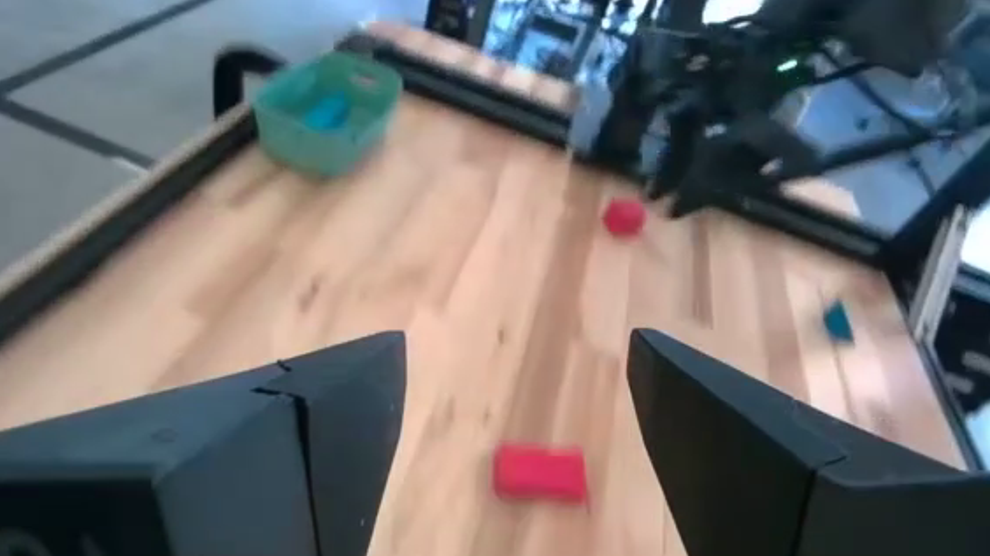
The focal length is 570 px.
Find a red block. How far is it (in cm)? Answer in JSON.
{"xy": [539, 472], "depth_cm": 37.8}
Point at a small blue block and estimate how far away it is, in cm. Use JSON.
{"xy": [836, 321], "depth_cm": 58.9}
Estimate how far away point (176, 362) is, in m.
0.384
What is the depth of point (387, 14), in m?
3.061
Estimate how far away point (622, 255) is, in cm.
59.2
